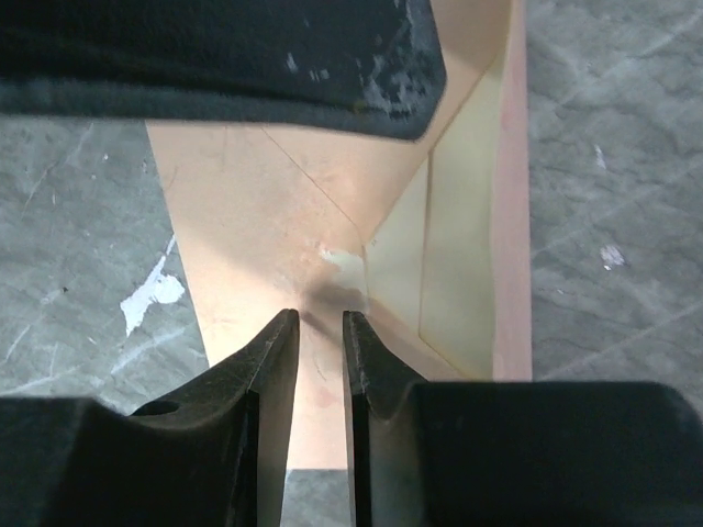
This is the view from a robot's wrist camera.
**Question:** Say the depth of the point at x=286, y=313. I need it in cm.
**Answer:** It's roughly 14.3 cm from the lens.

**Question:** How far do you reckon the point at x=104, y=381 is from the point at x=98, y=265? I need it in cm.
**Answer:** Estimated: 5.1 cm.

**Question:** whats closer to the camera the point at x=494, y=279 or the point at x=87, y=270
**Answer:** It looks like the point at x=494, y=279 is nearer.

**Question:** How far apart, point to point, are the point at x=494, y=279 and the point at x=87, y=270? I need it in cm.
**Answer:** Around 14.2 cm, point to point.

